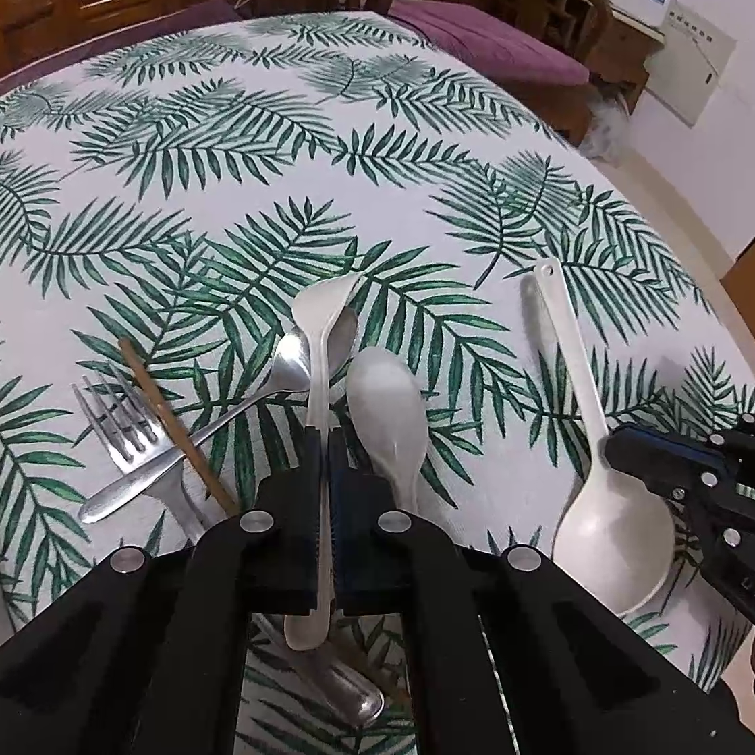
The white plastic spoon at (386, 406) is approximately 2.8 centimeters in width.
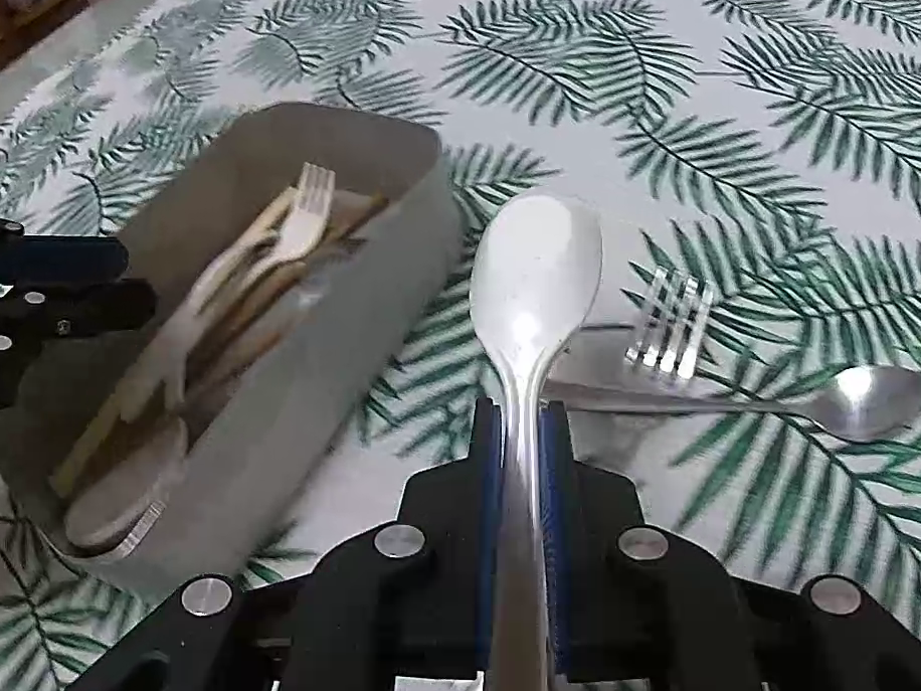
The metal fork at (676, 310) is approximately 2.6 centimeters in width.
